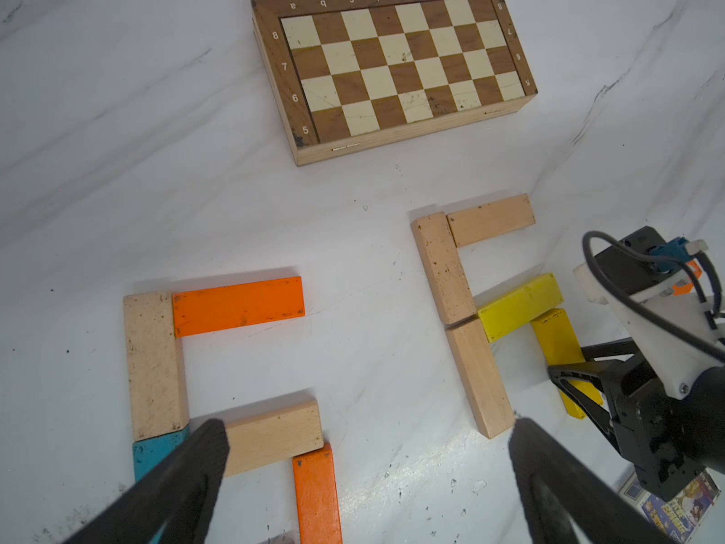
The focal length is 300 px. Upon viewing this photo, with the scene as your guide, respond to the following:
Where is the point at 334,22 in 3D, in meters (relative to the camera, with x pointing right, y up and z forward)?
(-0.023, 0.195, 0.251)

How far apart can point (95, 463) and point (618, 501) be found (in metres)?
0.28

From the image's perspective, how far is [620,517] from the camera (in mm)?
60

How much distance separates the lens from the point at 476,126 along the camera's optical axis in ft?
0.99

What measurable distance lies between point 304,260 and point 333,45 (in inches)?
6.61

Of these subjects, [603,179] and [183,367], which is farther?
[603,179]

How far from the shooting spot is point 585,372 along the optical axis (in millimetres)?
240

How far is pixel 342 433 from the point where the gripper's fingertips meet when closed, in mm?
164

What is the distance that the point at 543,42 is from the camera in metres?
0.34

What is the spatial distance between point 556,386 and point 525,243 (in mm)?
128

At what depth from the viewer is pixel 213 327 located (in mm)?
221

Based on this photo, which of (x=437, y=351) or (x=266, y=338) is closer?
(x=266, y=338)

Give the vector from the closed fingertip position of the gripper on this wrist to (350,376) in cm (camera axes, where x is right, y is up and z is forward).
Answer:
(-1.2, -3.1, 15.3)

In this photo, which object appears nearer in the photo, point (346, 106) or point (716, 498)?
point (346, 106)

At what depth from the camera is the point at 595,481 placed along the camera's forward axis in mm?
68

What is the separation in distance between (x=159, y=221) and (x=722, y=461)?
381 mm

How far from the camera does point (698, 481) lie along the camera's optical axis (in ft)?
0.94

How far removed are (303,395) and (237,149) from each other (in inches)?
7.63

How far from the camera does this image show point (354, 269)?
10.26 inches

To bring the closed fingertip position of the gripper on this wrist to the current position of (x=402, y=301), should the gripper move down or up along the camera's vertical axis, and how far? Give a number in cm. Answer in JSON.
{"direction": "up", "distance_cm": 2.5}

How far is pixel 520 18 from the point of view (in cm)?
33.2

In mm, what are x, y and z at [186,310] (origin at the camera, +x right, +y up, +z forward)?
(-123, -25, 219)

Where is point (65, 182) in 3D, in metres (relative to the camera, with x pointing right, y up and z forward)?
(-0.215, 0.061, 0.225)

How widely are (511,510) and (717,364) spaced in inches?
7.30

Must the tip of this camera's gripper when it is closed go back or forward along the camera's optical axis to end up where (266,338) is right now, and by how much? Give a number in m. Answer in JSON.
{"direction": "forward", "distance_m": 0.144}
